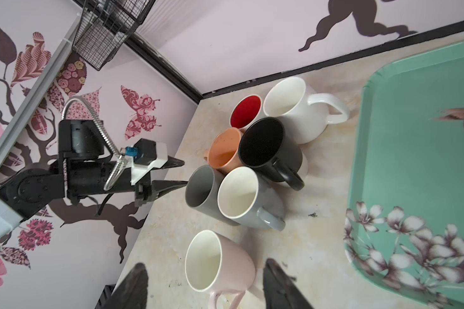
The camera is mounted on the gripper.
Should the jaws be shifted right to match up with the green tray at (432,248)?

Yes

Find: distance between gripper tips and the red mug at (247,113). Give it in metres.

About 0.412 metres

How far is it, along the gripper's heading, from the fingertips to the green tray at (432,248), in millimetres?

About 93 millimetres

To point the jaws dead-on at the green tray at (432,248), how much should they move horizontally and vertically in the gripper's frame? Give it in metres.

Right 0.245 metres / down 0.101 metres

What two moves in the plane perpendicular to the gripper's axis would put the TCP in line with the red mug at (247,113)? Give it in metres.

Right 0.102 metres / down 0.056 metres

